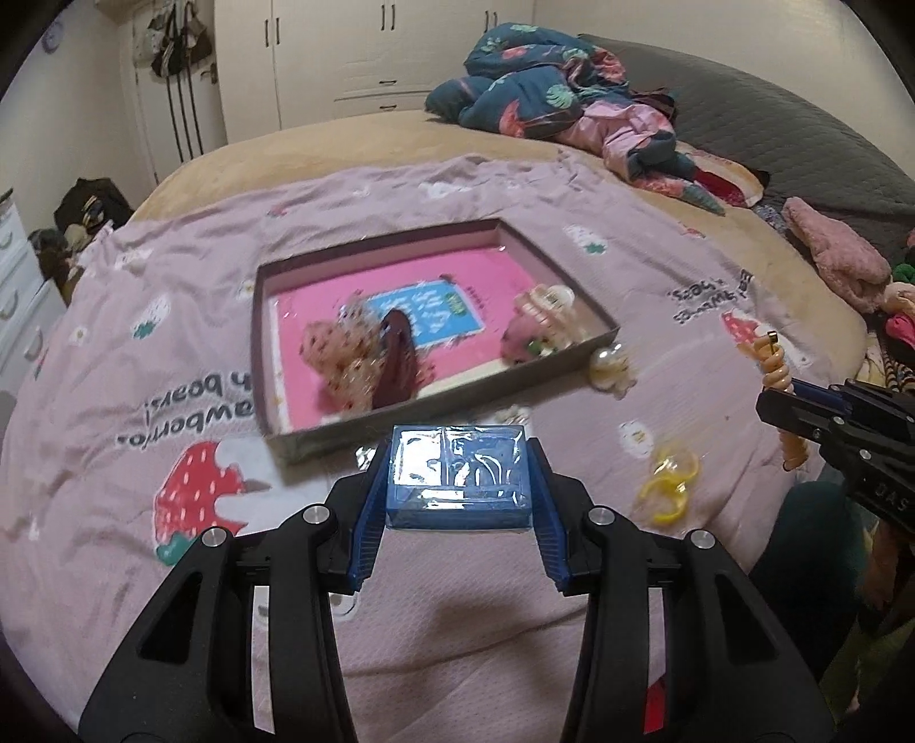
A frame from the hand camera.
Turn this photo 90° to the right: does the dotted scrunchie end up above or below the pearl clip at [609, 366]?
above
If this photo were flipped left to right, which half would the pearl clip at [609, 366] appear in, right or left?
left
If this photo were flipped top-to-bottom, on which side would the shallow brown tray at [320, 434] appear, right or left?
left
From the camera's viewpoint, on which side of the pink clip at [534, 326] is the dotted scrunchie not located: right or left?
right
